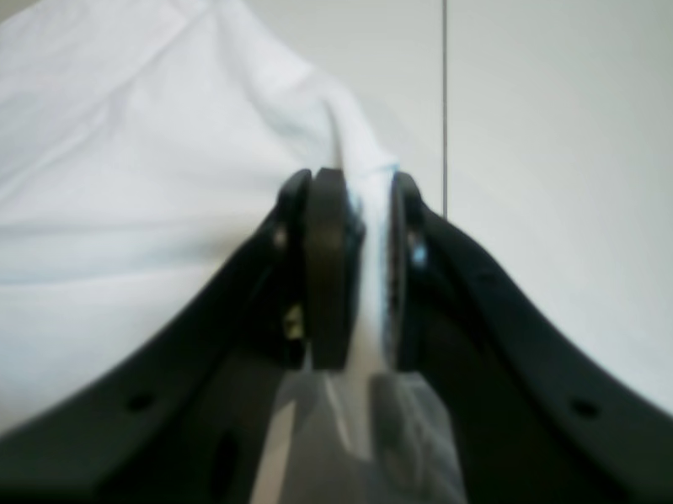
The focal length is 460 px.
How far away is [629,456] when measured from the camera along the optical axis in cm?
4.8

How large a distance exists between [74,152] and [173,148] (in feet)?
0.161

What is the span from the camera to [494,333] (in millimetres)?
67

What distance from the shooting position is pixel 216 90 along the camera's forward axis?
17.3 centimetres

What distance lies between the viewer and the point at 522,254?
0.512 feet

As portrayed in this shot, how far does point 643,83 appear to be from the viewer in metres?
0.158

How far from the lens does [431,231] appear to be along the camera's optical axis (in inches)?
3.61

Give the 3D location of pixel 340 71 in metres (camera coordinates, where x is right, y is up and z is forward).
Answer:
(0.002, 0.073, 0.185)

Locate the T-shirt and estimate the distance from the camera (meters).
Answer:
[31,192], 0.189 meters

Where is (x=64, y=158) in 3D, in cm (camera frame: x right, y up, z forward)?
(-10.9, 3.8, 19.0)

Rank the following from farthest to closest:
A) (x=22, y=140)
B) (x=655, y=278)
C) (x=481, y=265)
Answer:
(x=22, y=140) → (x=655, y=278) → (x=481, y=265)

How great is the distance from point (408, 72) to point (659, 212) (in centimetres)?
10.3

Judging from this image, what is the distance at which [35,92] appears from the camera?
0.212 meters

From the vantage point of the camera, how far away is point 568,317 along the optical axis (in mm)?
149

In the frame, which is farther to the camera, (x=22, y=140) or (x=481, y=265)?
(x=22, y=140)

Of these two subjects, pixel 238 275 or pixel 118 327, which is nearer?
pixel 238 275

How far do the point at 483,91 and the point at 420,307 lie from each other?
0.114 meters

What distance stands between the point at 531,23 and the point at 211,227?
142 mm
